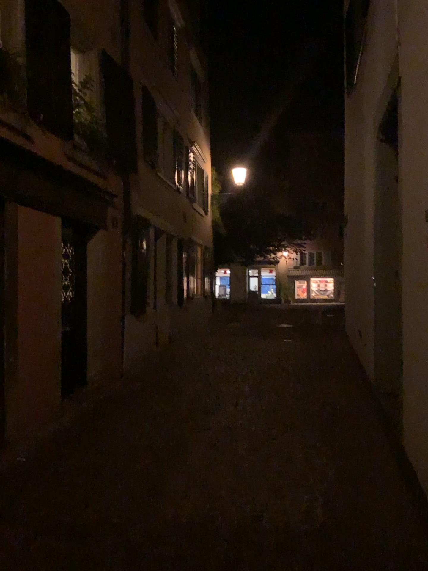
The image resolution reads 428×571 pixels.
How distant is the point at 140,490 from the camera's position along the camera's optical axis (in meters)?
3.40

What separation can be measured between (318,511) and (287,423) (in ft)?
5.34

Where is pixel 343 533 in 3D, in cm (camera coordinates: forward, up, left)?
(279, -149, -76)

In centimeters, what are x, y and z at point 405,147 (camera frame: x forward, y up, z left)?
(343, 95, -139)

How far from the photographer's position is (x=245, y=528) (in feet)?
9.44

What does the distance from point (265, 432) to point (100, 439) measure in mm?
1523

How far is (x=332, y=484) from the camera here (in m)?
3.39

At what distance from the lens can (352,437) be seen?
167 inches

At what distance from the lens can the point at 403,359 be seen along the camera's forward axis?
11.5 ft

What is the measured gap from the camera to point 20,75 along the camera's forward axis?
3877 mm

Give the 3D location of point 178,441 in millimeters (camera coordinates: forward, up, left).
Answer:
(4316, -1471, 315)

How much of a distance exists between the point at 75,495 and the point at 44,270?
85.7 inches

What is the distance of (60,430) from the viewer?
14.8 feet

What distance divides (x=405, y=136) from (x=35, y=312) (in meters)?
3.49

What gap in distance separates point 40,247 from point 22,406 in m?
1.46

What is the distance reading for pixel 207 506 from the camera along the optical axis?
316 cm

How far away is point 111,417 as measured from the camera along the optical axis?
4.96 metres
